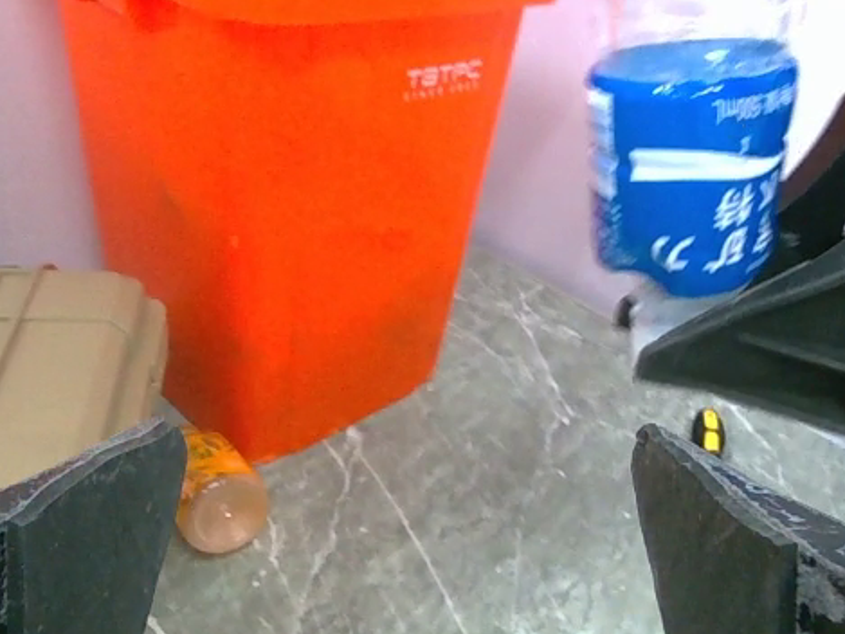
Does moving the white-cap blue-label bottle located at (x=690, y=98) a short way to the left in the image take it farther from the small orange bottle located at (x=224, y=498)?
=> No
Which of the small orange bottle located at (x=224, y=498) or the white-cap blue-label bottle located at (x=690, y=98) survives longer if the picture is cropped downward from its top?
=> The small orange bottle
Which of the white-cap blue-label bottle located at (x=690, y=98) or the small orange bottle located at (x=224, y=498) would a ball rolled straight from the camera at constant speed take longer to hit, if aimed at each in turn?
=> The small orange bottle
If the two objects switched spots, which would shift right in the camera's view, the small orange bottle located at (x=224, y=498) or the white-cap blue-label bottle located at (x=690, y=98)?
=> The small orange bottle
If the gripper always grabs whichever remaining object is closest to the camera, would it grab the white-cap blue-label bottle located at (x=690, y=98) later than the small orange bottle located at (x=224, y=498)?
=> No
